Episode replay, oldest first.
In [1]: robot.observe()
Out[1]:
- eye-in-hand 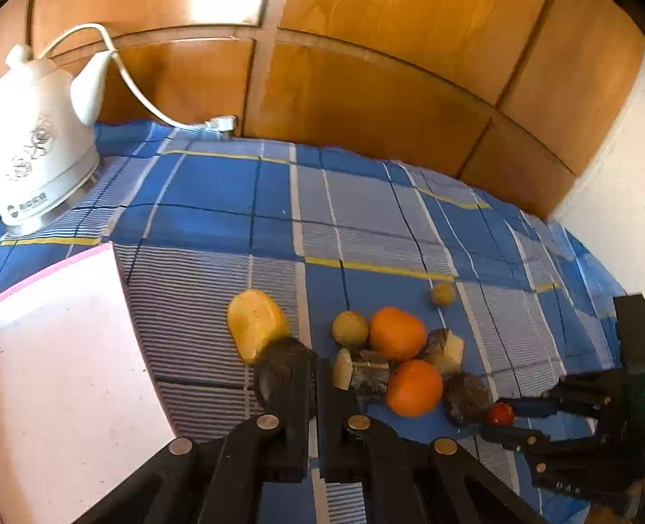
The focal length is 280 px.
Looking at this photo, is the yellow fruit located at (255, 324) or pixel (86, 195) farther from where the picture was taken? I think pixel (86, 195).
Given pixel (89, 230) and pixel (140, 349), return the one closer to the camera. Pixel (140, 349).
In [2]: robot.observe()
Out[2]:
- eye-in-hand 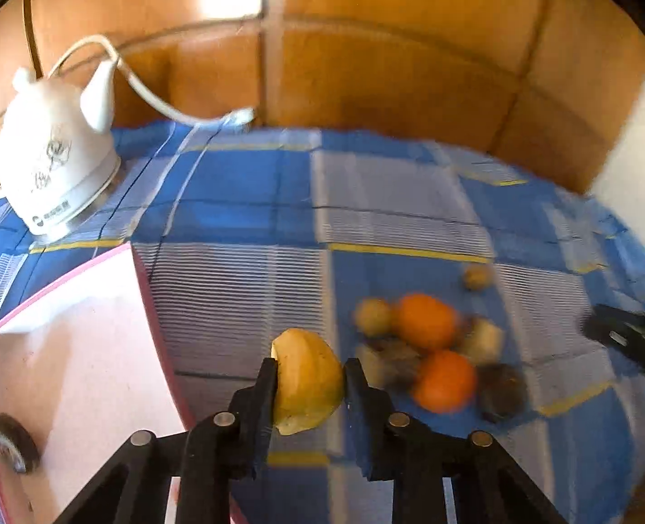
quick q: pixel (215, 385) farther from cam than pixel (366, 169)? nope
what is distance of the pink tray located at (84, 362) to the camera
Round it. Roughly 0.13 meters.
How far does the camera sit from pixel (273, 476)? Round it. It's 0.12 meters away.
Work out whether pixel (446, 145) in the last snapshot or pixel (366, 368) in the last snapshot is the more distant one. Pixel (446, 145) in the last snapshot.
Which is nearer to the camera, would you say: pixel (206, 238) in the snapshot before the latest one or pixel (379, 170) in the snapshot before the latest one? Pixel (206, 238) in the snapshot before the latest one.
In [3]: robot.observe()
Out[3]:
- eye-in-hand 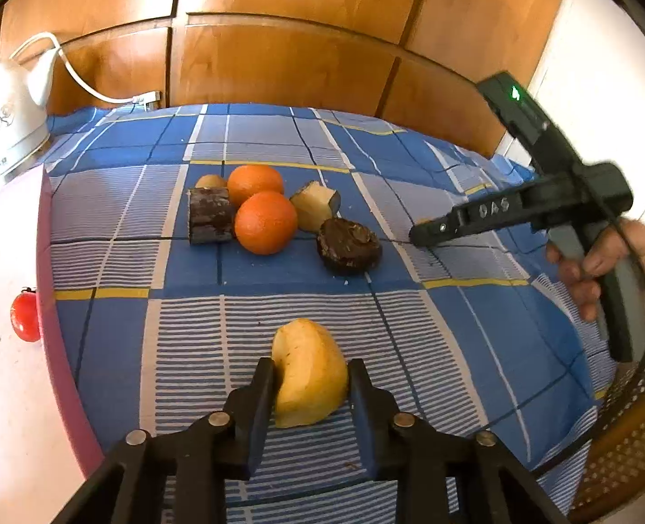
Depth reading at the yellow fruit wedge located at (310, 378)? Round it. Maybe 0.09 meters.
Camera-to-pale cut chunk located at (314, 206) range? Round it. Maybe 0.19 meters.
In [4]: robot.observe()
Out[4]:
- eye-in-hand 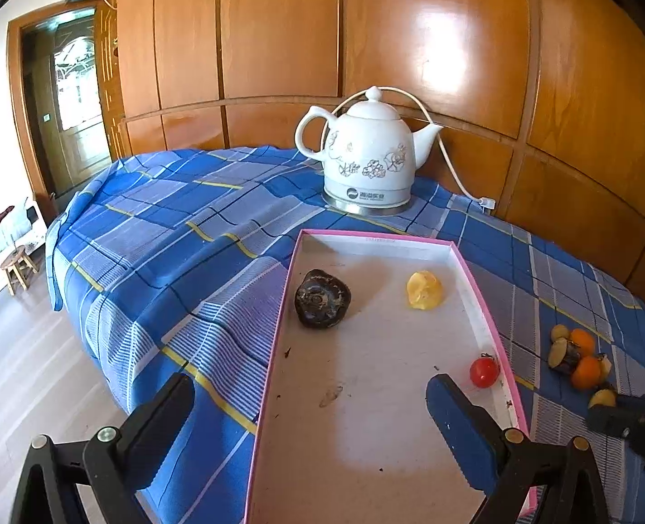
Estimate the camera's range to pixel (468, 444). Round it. Around 0.06 meters.
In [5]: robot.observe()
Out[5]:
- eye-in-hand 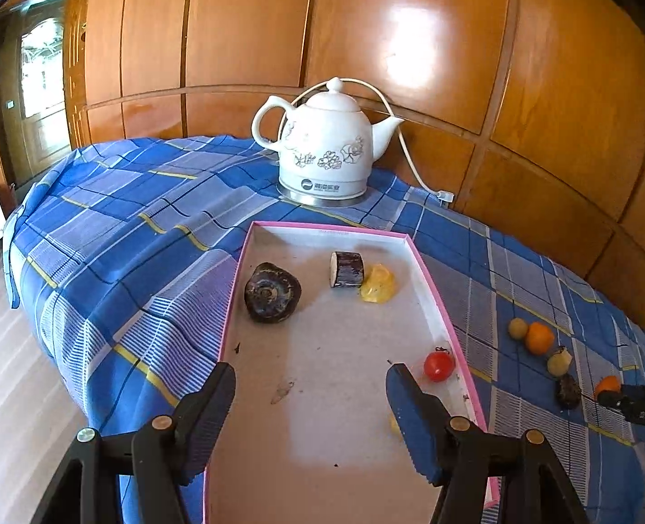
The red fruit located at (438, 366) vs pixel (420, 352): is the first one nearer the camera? yep
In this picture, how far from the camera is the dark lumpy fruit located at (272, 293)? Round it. It's about 0.23 meters away.
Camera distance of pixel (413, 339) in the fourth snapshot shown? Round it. It's about 0.24 meters away.
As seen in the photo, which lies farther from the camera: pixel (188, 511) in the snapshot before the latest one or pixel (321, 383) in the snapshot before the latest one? The farther one is pixel (321, 383) in the snapshot before the latest one.
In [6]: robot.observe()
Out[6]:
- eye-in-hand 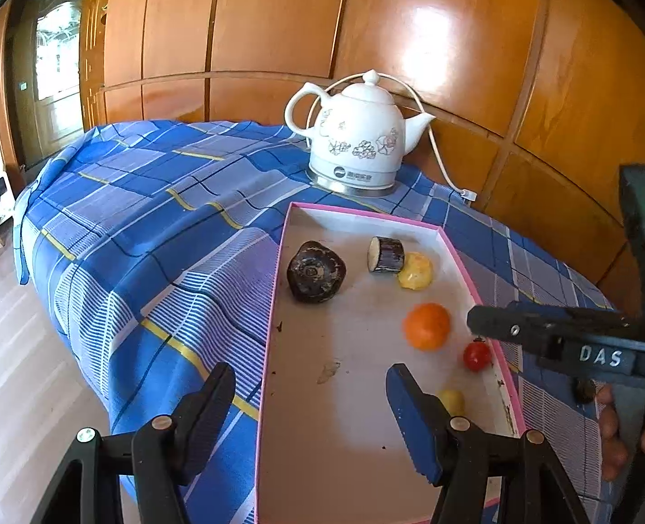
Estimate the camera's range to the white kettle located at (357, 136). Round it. Roughly 0.37 meters.
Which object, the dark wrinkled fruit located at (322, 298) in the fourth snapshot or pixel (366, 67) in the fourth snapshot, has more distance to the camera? Pixel (366, 67) in the fourth snapshot is farther.
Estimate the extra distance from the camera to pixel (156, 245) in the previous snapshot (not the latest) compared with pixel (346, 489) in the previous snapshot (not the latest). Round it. Depth difference is 0.14 meters.
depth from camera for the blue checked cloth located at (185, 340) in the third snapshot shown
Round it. The depth is 0.12 meters.
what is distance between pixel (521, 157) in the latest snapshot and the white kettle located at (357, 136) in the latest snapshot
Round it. It comes to 0.36 meters.
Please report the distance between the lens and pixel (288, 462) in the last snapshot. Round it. 0.13 meters or so.
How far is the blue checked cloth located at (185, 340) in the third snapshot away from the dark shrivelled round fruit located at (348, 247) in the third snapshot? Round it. Close to 0.11 meters.
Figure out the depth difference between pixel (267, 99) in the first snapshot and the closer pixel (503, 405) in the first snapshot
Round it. Looks like 0.17 meters.
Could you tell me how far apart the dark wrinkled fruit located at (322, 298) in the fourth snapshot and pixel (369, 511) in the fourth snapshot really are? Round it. They're about 0.17 meters apart.
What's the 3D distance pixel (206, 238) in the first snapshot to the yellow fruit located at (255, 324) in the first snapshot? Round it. The distance is about 0.10 meters.
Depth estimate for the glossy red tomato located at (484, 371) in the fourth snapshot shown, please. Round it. Estimated at 0.18 meters.
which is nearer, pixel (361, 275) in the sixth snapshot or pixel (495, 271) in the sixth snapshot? It looks like pixel (361, 275) in the sixth snapshot is nearer.
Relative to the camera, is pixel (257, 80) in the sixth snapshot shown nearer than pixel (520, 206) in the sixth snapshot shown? nope
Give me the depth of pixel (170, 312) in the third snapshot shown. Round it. 0.13 meters from the camera.
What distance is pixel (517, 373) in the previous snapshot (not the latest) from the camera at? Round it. 0.23 meters, roughly.
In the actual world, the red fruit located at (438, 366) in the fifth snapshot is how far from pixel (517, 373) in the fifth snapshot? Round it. Close to 0.13 meters.
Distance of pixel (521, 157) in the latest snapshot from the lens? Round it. Roughly 0.43 meters.
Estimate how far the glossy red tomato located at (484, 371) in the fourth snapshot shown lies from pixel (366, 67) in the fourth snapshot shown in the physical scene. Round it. Around 0.58 meters, point to point.
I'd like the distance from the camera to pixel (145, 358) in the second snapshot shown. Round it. It's about 0.15 meters away.
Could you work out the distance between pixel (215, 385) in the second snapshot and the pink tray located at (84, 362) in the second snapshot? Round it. roughly 0.11 meters
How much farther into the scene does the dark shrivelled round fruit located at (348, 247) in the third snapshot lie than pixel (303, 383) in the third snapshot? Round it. About 0.08 meters.
